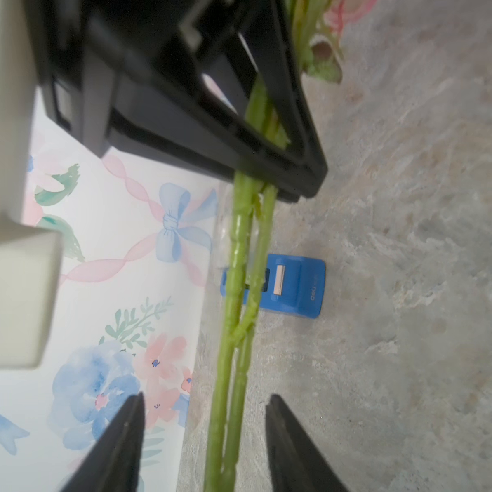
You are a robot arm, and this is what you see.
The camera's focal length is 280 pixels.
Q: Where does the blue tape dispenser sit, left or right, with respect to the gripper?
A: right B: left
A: A
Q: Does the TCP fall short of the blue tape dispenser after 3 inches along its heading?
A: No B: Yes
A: B
